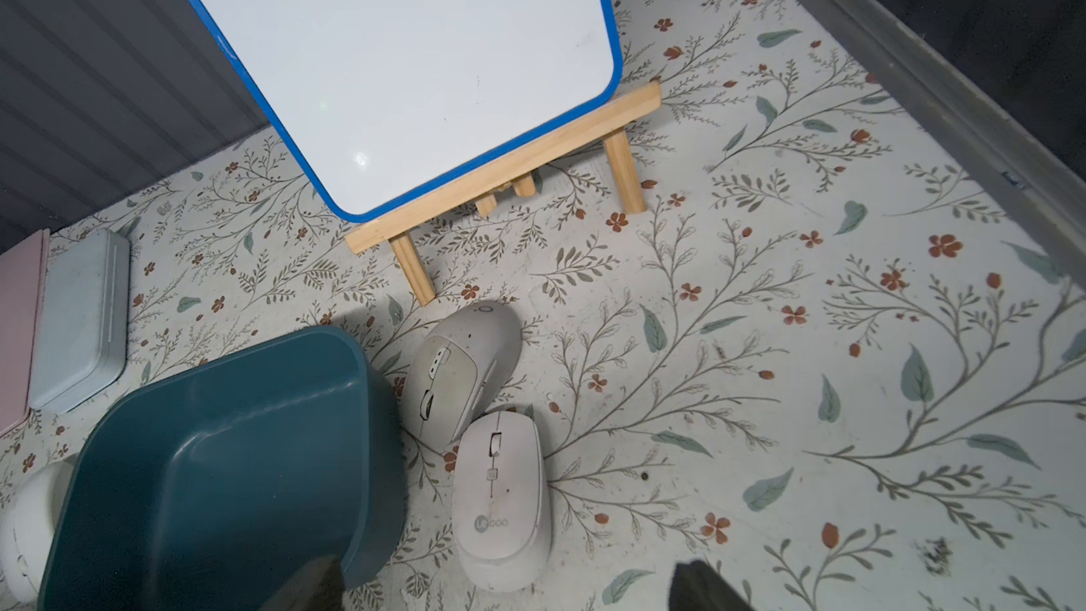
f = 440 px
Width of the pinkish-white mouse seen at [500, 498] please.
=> Roughly 59 millimetres
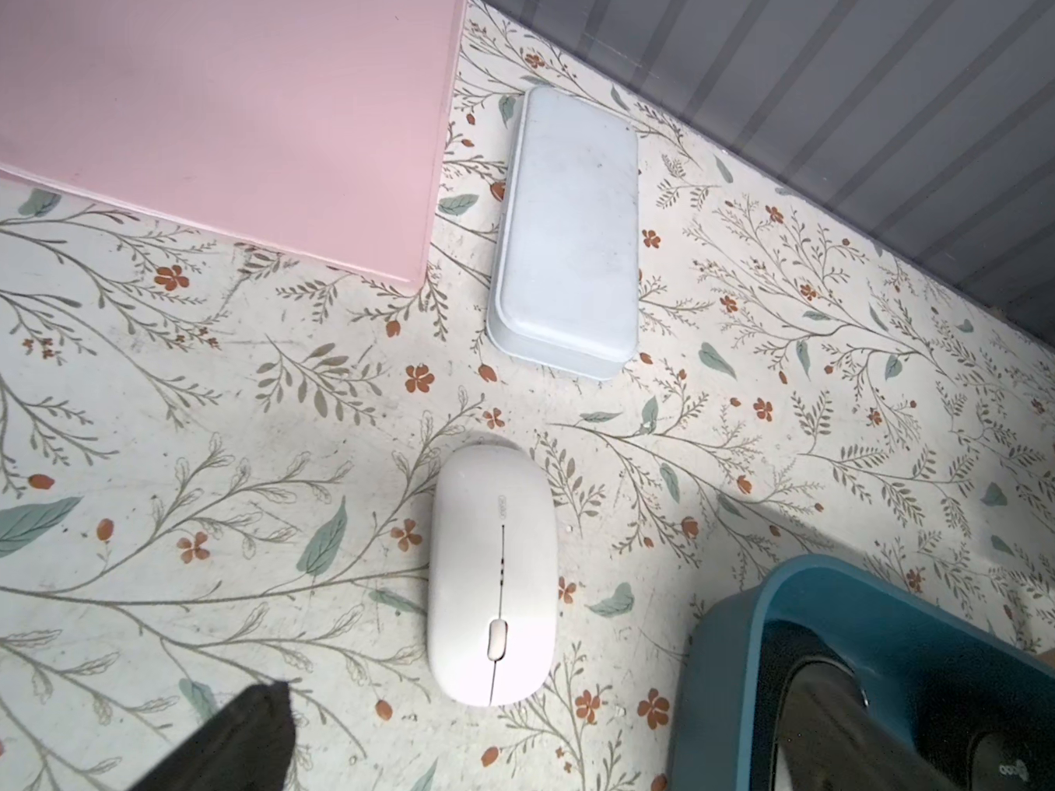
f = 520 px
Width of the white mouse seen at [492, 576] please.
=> Roughly 58 millimetres
